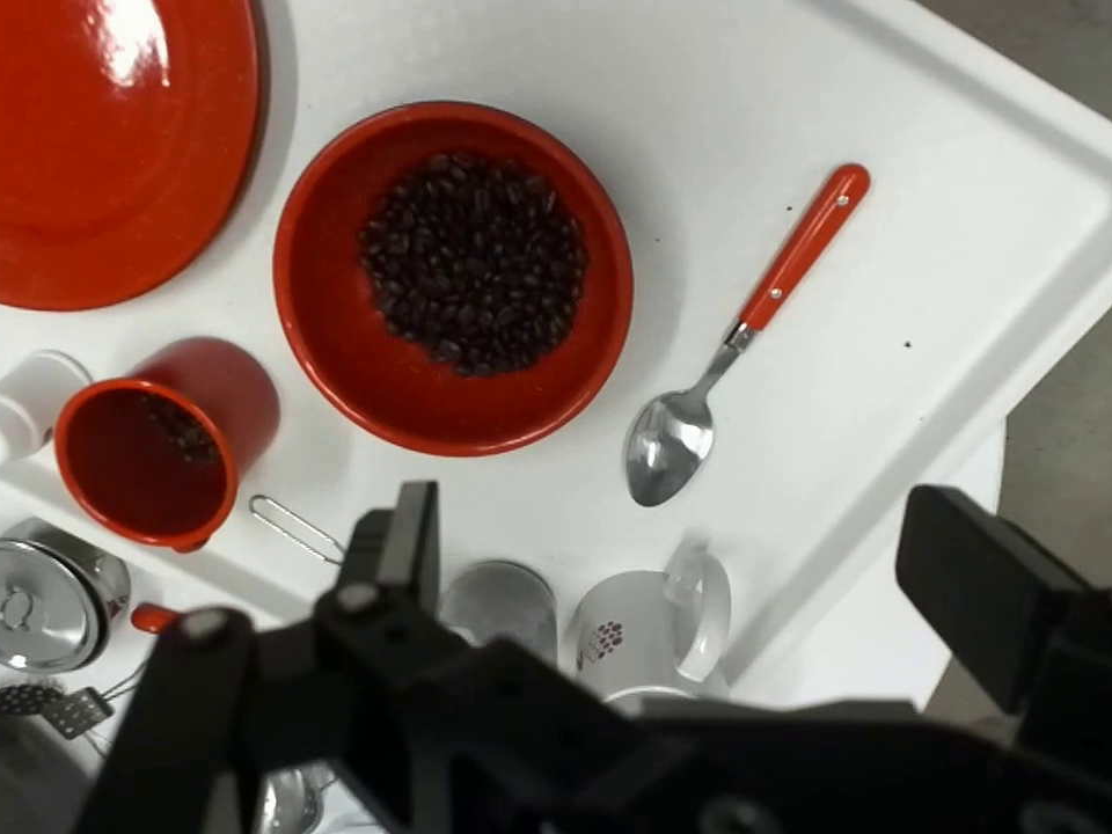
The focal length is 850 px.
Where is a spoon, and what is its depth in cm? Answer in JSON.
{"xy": [672, 432], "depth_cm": 46.0}
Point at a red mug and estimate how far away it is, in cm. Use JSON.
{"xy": [167, 430], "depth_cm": 48.3}
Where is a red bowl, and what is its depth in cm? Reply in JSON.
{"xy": [451, 415], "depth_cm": 43.6}
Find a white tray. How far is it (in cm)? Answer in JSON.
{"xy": [714, 96], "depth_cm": 39.2}
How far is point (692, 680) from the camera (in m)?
0.419
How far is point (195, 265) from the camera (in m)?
0.454
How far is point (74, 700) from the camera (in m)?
0.571
